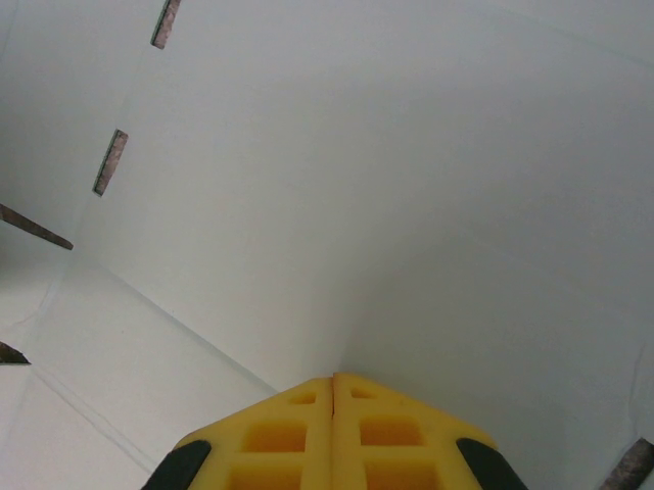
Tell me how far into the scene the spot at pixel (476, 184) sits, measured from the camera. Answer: 8.7 cm.
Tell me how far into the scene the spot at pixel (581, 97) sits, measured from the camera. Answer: 8.0 cm.
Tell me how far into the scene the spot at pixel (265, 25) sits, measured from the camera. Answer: 10.0 cm.
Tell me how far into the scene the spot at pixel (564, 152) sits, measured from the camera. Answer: 8.1 cm.
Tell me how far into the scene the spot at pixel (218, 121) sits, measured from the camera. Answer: 10.5 cm.
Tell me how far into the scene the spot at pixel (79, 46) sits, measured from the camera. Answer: 11.7 cm.
